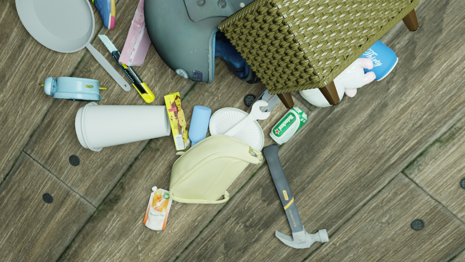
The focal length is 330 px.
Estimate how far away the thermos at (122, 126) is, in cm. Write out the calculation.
Opposite edges: (75, 130), (166, 110)
Physical size across the view ≈ 24.8 cm
Size in pixels = √((166 - 75)² + (130 - 110)²) = 93 px
Distance = focal length × physical size / size in pixels = 330 × 24.8 / 93 = 88.0 cm
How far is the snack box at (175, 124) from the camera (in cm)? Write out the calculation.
Opposite edges: (171, 93), (184, 149)
Physical size across the view ≈ 15.6 cm
Size in pixels = √((184 - 171)² + (149 - 93)²) = 57 px
Distance = focal length × physical size / size in pixels = 330 × 15.6 / 57 = 90.3 cm
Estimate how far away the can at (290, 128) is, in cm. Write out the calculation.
Opposite edges: (302, 110), (274, 140)
Physical size across the view ≈ 10.8 cm
Size in pixels = √((302 - 274)² + (140 - 110)²) = 41 px
Distance = focal length × physical size / size in pixels = 330 × 10.8 / 41 = 86.9 cm
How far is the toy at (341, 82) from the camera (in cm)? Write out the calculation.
Opposite edges: (305, 99), (372, 61)
Physical size across the view ≈ 18.2 cm
Size in pixels = √((372 - 305)² + (99 - 61)²) = 77 px
Distance = focal length × physical size / size in pixels = 330 × 18.2 / 77 = 78.0 cm
